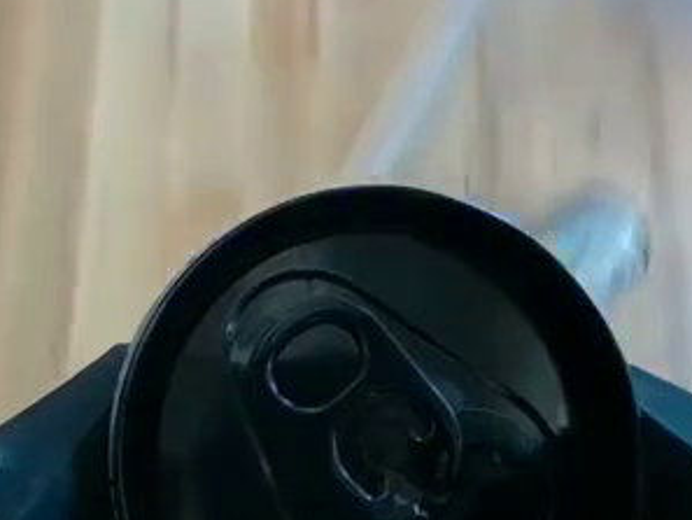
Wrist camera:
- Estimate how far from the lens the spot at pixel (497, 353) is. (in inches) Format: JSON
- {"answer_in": 3.5}
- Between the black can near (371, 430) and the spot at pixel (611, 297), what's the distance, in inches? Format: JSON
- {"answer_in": 15.6}
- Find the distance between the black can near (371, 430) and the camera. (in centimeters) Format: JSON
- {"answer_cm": 8.5}
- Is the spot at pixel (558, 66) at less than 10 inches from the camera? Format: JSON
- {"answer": false}
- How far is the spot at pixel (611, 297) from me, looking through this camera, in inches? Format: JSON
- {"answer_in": 17.8}
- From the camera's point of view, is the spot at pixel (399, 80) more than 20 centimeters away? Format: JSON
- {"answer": true}
